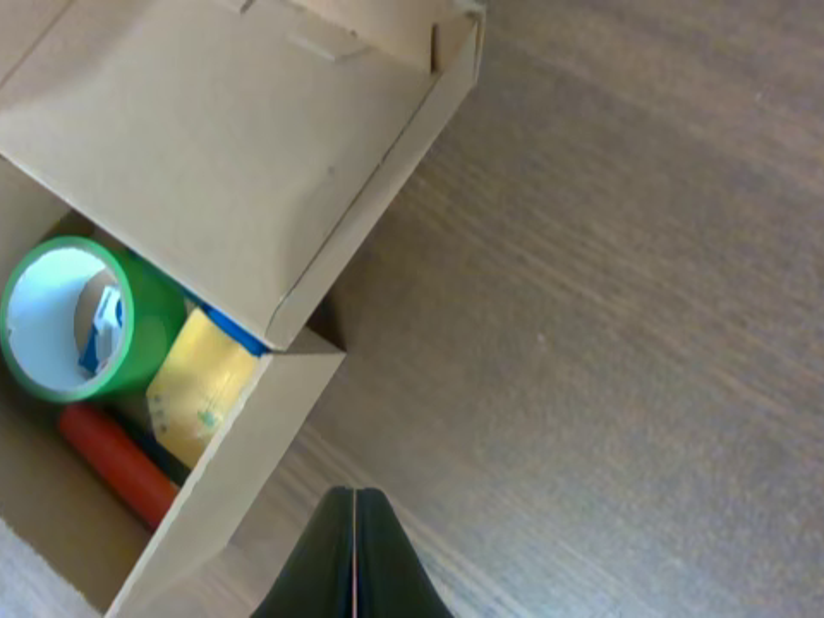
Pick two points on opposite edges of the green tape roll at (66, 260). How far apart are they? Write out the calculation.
Physical size ≈ 9.6 cm
Edges: (8, 283), (159, 365)
Size in the image = sqrt((159 - 8)^2 + (365 - 283)^2) = 172 px
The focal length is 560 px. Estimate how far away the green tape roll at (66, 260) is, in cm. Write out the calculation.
Depth = focal length * physical size / size in the image = 560 * 9.6 / 172 = 31.3 cm
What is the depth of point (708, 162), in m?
0.270
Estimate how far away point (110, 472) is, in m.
0.304
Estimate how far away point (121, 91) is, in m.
0.254
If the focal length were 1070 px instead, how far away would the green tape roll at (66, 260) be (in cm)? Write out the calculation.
Depth = focal length * physical size / size in the image = 1070 * 9.6 / 172 = 59.7 cm
